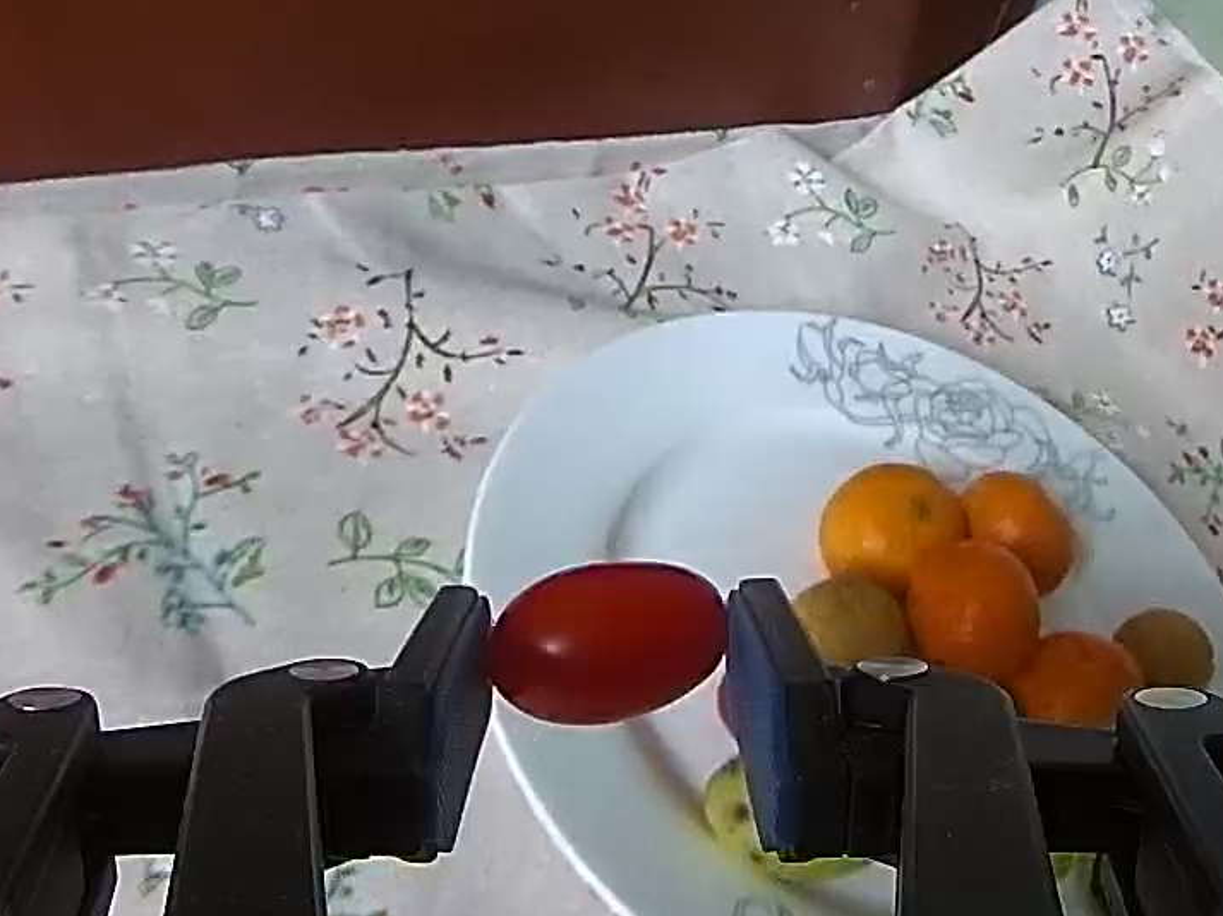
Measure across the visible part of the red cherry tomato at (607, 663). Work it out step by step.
True size ≈ 1.9 cm
Endpoints: (607, 563), (607, 724)
Size in pixels = 724 − 563 = 161 px
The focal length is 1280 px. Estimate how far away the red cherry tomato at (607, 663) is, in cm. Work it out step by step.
Depth = focal length × true size ÷ size in pixels = 1280 × 1.9 ÷ 161 = 15.1 cm
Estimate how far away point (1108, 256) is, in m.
0.41
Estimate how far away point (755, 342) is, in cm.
34.0
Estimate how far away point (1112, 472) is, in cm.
34.2
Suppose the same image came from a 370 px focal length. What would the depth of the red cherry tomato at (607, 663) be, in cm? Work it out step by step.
Depth = focal length × true size ÷ size in pixels = 370 × 1.9 ÷ 161 = 4.4 cm
